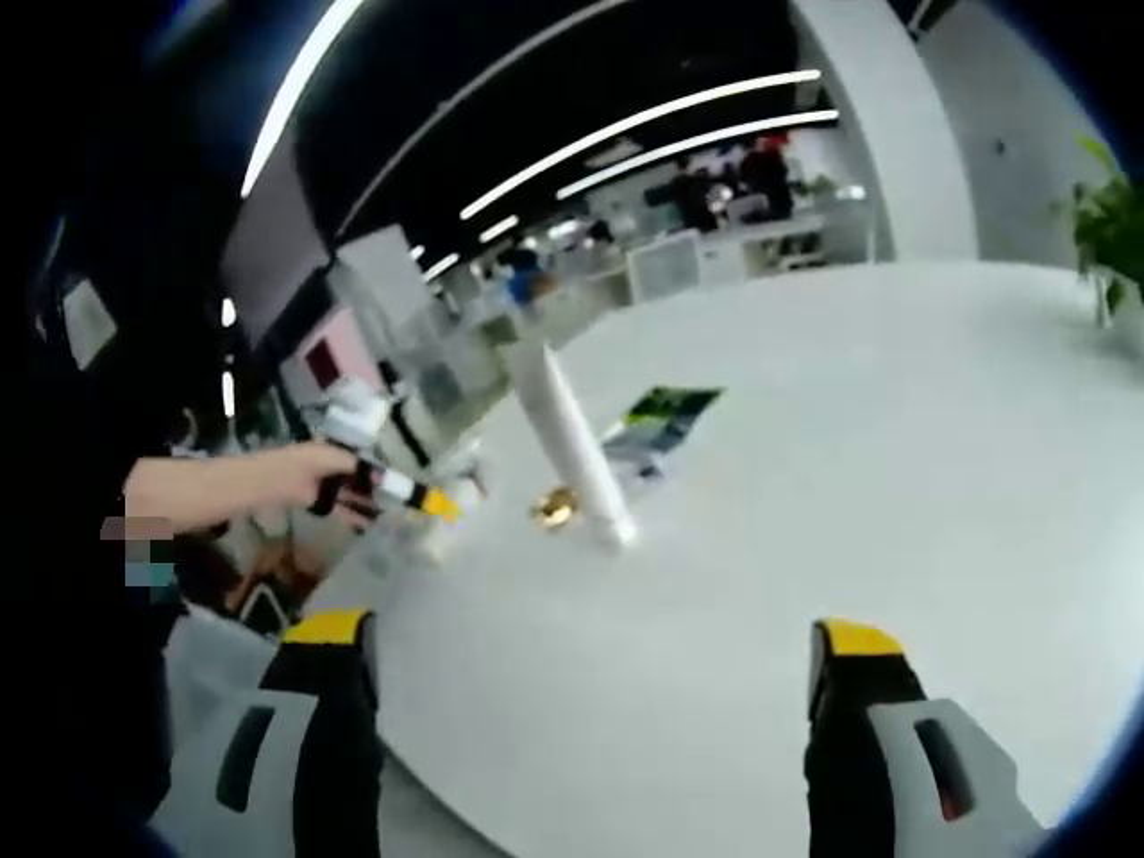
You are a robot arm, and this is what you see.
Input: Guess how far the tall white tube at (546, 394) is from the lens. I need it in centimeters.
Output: Somewhere near 25.3 centimeters.
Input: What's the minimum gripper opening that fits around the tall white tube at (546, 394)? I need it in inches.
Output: Probably around 1.5 inches.
